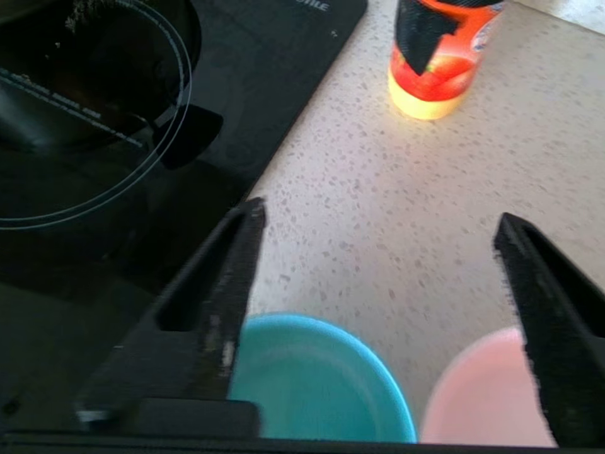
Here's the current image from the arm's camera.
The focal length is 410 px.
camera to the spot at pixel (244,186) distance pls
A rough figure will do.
25 cm or so.
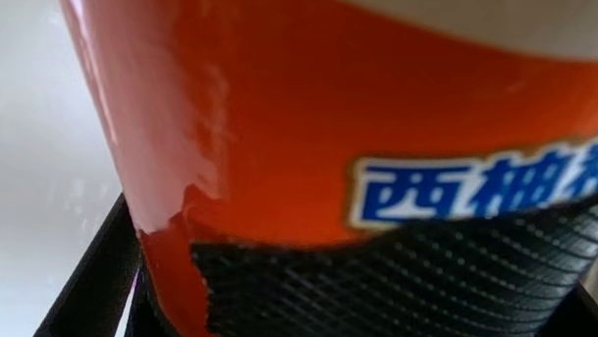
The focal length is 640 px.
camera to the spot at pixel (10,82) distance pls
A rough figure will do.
41 cm or so.
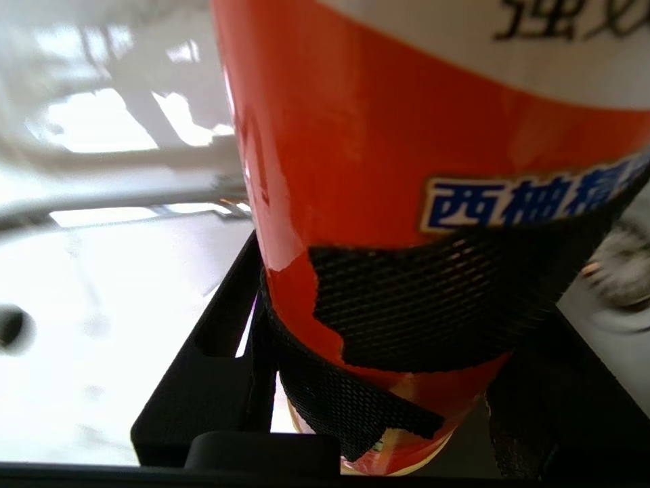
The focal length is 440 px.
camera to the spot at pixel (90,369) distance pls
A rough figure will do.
58 cm or so.
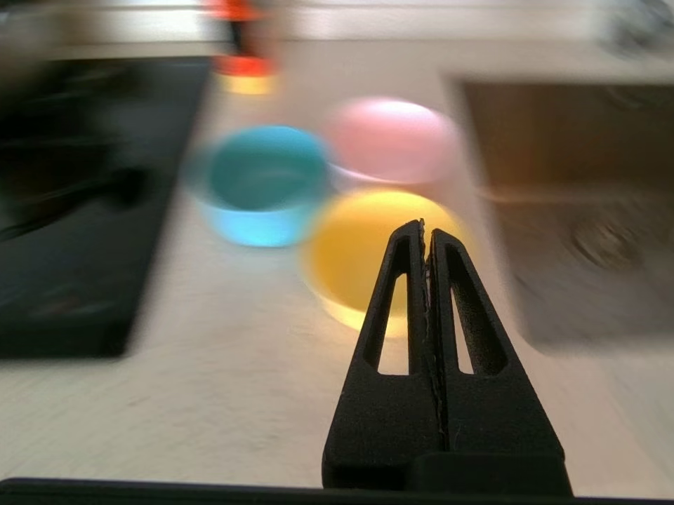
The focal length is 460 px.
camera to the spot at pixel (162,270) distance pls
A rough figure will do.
40 cm or so.
